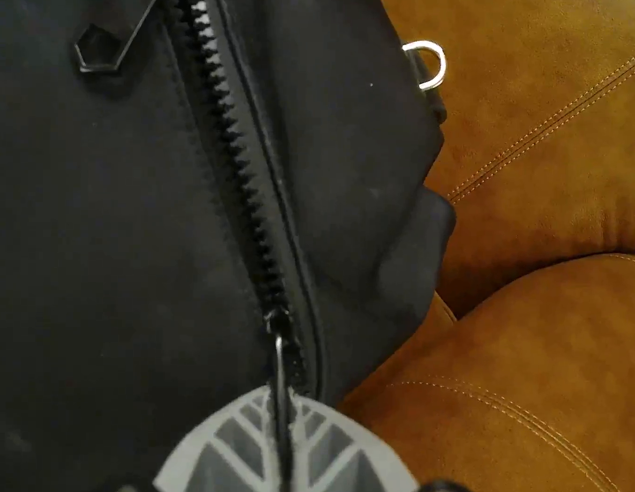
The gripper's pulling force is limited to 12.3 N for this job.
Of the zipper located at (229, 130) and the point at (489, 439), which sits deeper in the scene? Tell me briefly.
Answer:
the point at (489, 439)
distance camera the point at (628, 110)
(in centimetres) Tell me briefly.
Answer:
About 40.7cm from the camera.
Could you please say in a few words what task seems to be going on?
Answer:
Opening or closing a zipper
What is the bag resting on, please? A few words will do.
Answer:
A brown sofa with stitched seams
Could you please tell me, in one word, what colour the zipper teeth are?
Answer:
Black
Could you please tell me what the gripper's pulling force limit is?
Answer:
The gripper's pulling force is limited to 12.3 N.
